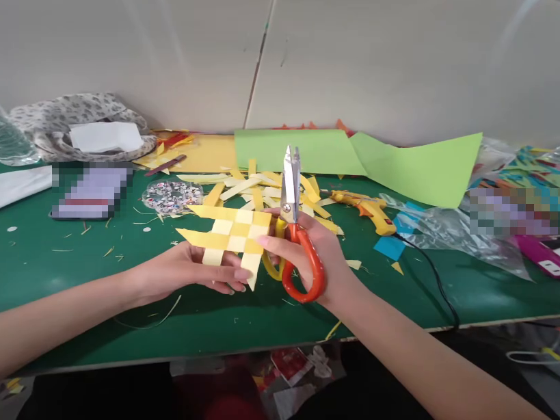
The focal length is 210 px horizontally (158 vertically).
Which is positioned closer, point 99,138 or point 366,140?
point 99,138

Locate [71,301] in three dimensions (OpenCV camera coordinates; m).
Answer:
(-0.173, 0.102, 0.156)

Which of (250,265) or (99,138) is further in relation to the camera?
(99,138)

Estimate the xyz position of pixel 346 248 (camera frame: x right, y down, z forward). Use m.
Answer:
(0.101, 0.078, 0.368)

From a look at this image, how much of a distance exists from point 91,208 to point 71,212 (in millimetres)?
26

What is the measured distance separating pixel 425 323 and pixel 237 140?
1.794 ft

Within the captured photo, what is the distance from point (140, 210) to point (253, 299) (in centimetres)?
23.6

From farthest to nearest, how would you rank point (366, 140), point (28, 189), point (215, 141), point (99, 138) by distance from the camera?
point (366, 140)
point (215, 141)
point (99, 138)
point (28, 189)

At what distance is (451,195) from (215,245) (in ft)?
1.675

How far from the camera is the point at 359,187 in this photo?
0.505 m

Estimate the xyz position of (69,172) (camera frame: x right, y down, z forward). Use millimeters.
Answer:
(-359, -84, 302)

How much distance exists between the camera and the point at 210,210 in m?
0.228

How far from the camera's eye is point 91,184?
0.308 meters

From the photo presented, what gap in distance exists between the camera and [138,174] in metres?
0.371

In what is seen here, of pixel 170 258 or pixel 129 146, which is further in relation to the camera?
pixel 129 146

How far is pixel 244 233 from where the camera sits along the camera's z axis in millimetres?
222

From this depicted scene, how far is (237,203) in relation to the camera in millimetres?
377

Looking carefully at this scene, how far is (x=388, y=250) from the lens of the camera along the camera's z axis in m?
0.387

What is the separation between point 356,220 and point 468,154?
30.7cm

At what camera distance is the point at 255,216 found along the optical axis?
22.7cm

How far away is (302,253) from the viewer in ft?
0.649

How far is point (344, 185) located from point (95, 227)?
47.6 cm

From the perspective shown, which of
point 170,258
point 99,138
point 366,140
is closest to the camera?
point 170,258
